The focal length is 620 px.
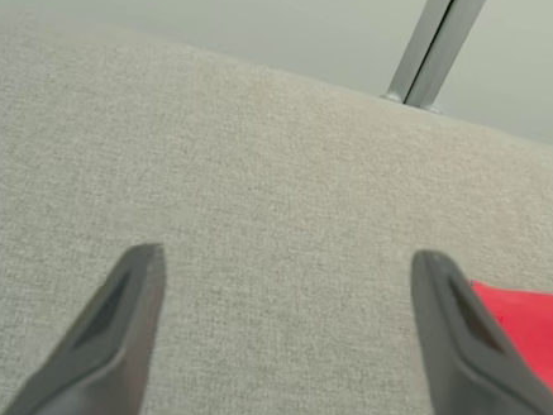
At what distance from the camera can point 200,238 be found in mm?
301

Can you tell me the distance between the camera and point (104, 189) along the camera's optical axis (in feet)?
1.015

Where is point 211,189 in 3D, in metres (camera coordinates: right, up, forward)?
(-0.035, 0.010, 0.335)

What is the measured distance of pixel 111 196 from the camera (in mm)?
306

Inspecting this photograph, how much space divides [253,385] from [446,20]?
741 mm

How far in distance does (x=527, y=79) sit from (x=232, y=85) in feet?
2.002

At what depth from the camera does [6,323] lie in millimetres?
234

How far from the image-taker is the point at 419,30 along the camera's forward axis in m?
0.867

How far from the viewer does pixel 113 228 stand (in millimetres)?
289

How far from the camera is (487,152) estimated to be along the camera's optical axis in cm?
49.9

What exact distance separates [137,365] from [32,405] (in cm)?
1.8

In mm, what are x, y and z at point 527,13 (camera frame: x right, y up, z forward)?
(345, 267, 856)

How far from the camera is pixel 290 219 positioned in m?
0.335

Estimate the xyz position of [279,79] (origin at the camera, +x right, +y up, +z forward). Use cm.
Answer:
(0.3, 10.4, 50.3)

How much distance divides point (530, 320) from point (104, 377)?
0.933ft

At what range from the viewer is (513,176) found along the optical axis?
1.539ft

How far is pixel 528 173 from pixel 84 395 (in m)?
0.469

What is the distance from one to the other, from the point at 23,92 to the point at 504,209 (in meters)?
0.314
